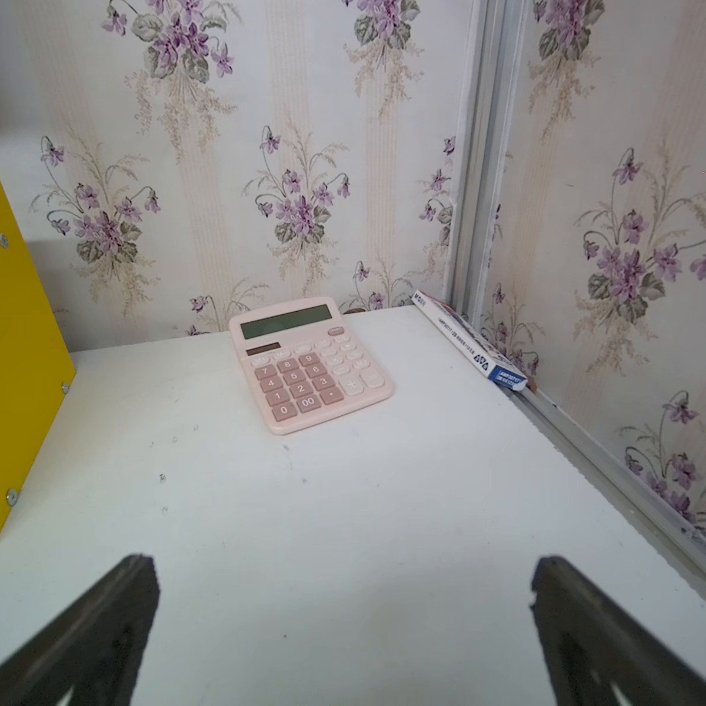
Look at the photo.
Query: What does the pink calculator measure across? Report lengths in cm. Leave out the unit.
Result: 11.7
